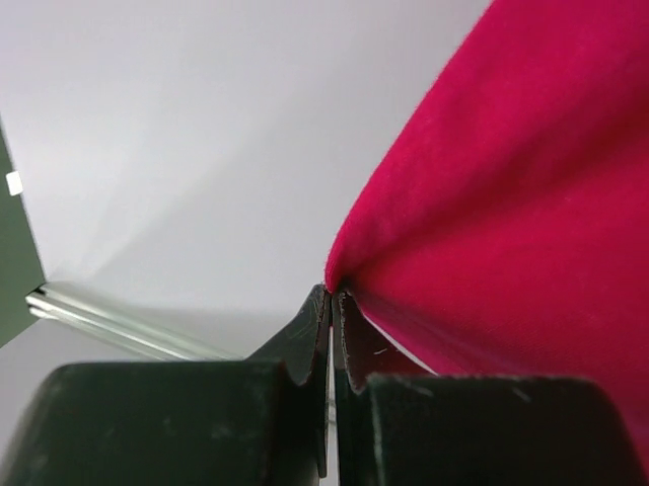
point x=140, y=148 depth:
364 mm
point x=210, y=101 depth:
322 mm
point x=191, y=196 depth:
382 mm
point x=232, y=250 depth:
408 mm
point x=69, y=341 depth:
503 mm
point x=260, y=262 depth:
409 mm
